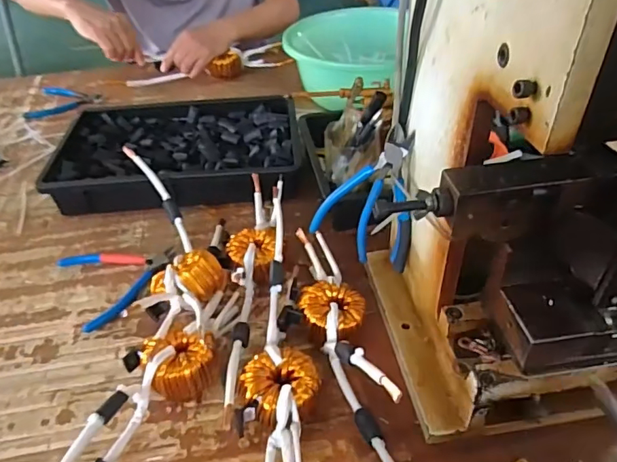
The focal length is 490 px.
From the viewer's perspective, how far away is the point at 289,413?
0.417 meters

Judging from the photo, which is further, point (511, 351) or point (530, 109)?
point (511, 351)

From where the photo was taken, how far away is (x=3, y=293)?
0.602 metres

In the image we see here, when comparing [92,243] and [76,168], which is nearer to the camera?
[92,243]

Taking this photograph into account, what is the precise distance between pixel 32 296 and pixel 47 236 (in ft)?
0.406

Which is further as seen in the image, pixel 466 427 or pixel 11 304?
pixel 11 304

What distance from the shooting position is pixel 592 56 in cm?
23.1

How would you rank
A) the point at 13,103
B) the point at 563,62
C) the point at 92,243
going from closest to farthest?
the point at 563,62, the point at 92,243, the point at 13,103

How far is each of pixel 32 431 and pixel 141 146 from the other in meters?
0.480

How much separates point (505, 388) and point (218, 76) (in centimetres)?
91.0

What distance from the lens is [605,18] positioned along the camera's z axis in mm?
220

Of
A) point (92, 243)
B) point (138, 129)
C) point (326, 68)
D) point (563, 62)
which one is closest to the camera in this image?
point (563, 62)

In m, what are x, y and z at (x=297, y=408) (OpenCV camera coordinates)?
(-0.010, 0.154, 0.419)

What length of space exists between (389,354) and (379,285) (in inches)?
3.30

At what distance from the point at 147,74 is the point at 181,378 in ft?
3.014

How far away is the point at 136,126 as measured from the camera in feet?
2.803

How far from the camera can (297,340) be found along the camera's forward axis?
0.524 m

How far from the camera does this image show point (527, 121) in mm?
272

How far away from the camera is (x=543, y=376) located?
38.6 cm

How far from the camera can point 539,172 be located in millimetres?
317

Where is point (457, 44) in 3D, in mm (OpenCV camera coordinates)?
(106, -132, 352)

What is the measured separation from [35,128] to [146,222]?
1.394 feet

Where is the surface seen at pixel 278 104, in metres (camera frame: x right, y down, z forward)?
(-0.054, -0.226, 0.879)
